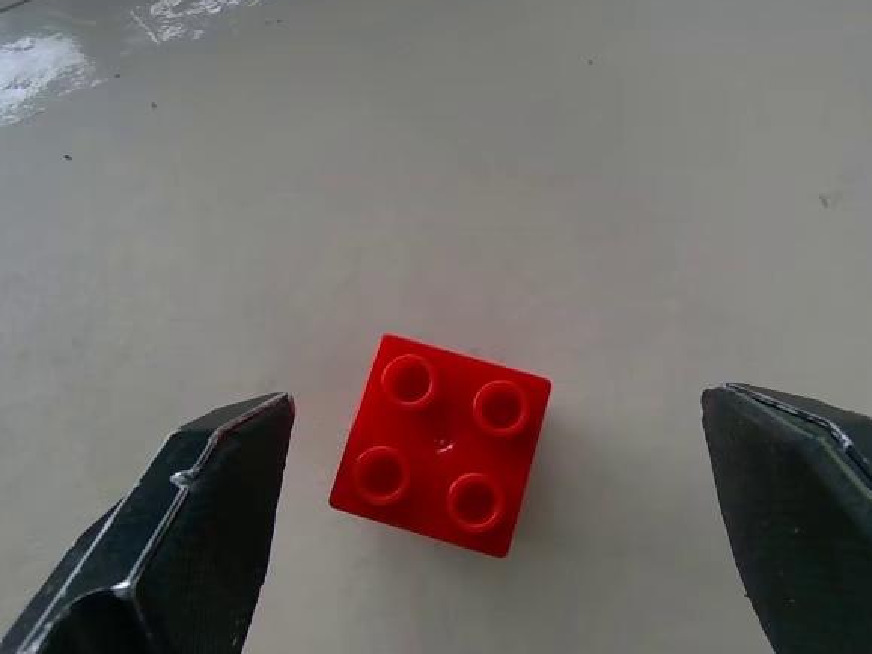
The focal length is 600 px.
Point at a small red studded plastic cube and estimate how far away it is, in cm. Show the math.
Location: (445, 445)
Opposite edges: (417, 532), (467, 356)
Span in the image = sqrt((467 - 417)^2 + (532 - 356)^2) = 183 px
True span: about 3.1 cm
Distance from the camera = focal length * true span / span in the image = 600 * 3.1 / 183 = 10.2 cm
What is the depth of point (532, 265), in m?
0.14
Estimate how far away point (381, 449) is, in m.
0.10
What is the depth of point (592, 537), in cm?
11.9
